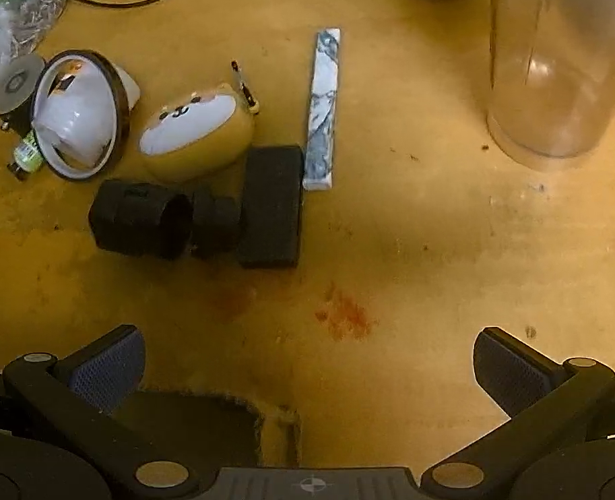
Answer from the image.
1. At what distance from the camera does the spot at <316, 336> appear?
257 millimetres
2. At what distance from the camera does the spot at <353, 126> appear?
297 millimetres
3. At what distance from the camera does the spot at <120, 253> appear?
300 millimetres
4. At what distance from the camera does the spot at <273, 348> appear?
260 millimetres
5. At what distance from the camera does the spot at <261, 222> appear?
268 millimetres
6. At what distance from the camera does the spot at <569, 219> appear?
248 millimetres
